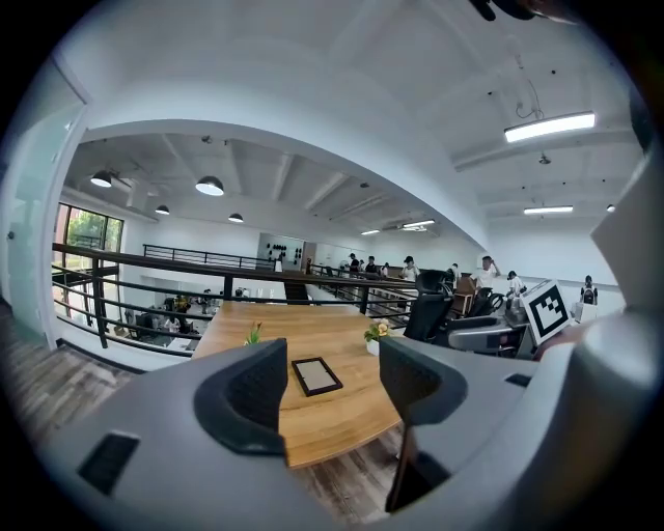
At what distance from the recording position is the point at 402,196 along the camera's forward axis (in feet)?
6.289

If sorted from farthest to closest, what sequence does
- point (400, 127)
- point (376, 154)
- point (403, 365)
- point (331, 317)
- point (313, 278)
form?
point (400, 127) > point (376, 154) > point (313, 278) > point (331, 317) > point (403, 365)

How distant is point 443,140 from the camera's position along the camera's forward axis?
6.734 feet

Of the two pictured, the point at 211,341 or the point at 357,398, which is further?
the point at 211,341

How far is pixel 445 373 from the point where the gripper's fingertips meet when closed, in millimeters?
76

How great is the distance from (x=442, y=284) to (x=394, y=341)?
1.136 meters

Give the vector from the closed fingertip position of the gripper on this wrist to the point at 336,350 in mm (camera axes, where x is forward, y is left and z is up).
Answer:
(498, -10, -309)

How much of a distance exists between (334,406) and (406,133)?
295.7 cm

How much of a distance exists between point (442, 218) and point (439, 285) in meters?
1.965

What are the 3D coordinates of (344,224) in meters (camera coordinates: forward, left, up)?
(5.616, -0.464, 1.439)

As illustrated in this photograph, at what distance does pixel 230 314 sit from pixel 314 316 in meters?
0.497

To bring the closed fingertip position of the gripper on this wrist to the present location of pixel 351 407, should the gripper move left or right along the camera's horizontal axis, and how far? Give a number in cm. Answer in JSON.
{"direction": "right", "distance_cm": 4.0}

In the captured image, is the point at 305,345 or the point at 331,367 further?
the point at 305,345

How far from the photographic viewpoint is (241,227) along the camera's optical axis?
5.075 meters

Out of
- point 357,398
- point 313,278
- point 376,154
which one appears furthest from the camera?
point 376,154

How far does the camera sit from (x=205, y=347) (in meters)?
0.419

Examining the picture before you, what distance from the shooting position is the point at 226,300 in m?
1.024

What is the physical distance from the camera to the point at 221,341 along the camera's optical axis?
1.591 ft

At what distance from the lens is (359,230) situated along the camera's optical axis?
18.524ft

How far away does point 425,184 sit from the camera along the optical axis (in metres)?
1.969

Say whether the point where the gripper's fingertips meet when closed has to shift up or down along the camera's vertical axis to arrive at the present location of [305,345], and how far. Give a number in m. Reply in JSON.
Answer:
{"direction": "down", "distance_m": 0.287}

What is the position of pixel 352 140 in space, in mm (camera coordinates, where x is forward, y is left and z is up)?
(1396, -210, 1302)

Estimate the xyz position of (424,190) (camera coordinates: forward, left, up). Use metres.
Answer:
(1.947, -1.332, 1.061)

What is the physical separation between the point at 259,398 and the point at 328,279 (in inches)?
52.80

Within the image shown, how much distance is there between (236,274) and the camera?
1045mm

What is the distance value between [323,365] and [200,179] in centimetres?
305.0

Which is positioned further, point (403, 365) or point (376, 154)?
point (376, 154)
